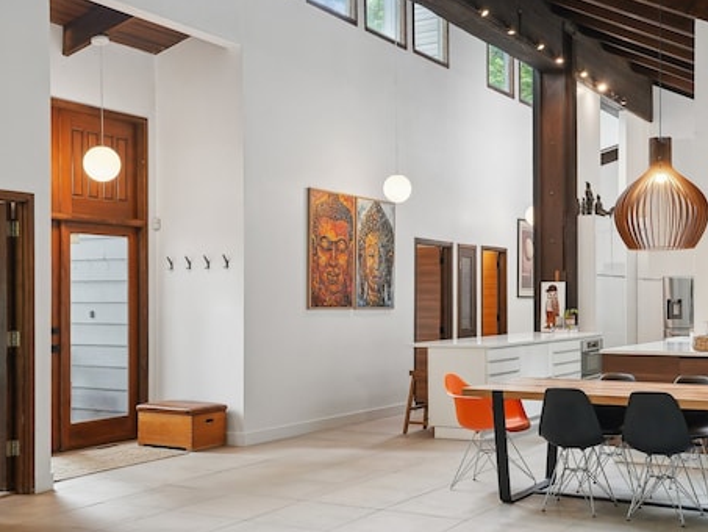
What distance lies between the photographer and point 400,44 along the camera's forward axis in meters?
11.2

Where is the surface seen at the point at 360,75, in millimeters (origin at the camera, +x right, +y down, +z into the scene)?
(71, -2055, 10444)

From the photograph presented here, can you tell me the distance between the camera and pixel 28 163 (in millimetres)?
6778

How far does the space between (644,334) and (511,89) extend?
17.3 feet

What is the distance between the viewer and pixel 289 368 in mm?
9303

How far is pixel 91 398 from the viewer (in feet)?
28.8

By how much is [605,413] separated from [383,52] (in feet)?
18.3

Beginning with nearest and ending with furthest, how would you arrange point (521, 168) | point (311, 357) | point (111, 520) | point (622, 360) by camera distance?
1. point (111, 520)
2. point (622, 360)
3. point (311, 357)
4. point (521, 168)

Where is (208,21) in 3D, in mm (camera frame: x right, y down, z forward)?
(-1258, -2123, 8472)

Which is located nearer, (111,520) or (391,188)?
(111,520)

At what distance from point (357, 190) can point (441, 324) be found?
2656mm

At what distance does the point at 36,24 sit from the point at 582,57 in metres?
7.00

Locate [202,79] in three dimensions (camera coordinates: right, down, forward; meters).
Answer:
(-1.40, -1.72, 9.00)

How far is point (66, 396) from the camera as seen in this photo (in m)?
8.52

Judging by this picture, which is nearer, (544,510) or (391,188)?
(544,510)

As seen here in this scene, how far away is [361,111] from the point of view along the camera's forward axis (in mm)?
10441

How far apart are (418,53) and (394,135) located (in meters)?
1.22

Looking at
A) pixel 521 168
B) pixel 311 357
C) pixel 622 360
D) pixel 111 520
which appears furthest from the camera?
pixel 521 168

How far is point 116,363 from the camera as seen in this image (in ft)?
29.4

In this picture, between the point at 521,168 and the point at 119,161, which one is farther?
the point at 521,168

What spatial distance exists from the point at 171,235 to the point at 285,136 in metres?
1.43

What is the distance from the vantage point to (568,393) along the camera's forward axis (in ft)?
19.2

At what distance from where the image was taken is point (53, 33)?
332 inches
